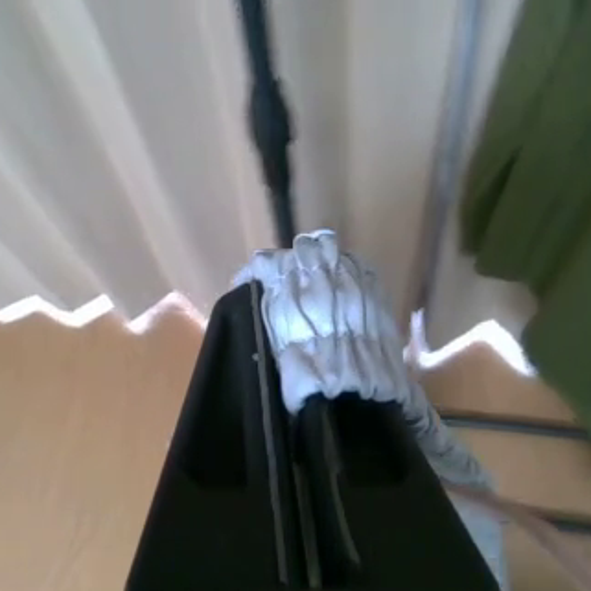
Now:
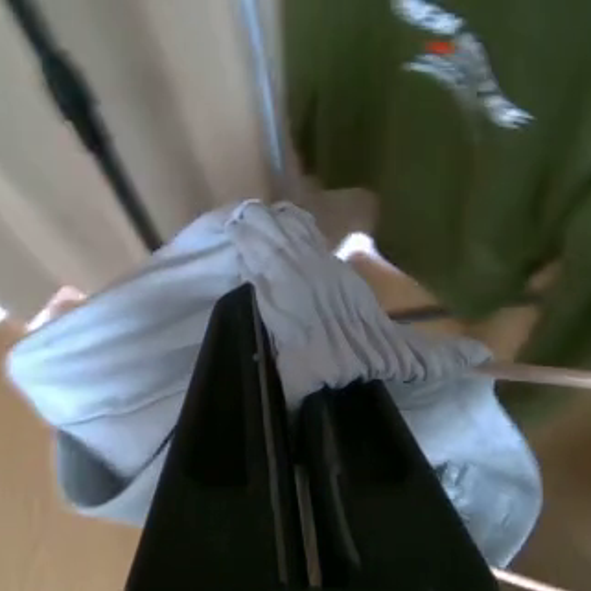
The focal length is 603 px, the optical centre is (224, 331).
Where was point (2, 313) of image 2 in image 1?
[108, 307]
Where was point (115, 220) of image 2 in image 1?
[244, 248]
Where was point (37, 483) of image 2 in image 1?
[97, 487]
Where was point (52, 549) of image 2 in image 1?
[94, 558]
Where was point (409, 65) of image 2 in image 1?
out of view
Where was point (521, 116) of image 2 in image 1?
out of view
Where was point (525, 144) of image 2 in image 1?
out of view
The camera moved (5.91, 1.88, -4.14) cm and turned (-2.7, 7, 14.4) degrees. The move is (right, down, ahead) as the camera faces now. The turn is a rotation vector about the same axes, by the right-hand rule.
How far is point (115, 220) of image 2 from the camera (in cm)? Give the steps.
Same point in image 1: (244, 248)
Lens distortion: small
Corrected for the turn = (244, 248) rotated by (2.7, -7, -14.4) degrees = (146, 225)
Disparity in x = 146 - 115 = 31 px
Pixels from centre = 146 - 224 = -78 px
Depth = (focal length * move right - pixels from centre * move ahead) / disparity = (603 * 5.91 - (-78) * (-4.14)) / 31 = (3563.73 - 322.92) / 31 = 3240.81 / 31 = 104.5 cm
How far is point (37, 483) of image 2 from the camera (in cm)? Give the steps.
Same point in image 1: (97, 487)
Lens distortion: small
Corrected for the turn = (97, 487) rotated by (2.7, -7, -14.4) degrees = (61, 498)
Disparity in x = 61 - 37 = 24 px
Pixels from centre = 61 - 224 = -163 px
Depth = (focal length * move right - pixels from centre * move ahead) / disparity = (603 * 5.91 - (-163) * (-4.14)) / 24 = (3563.73 - 674.82) / 24 = 2888.91 / 24 = 120.4 cm
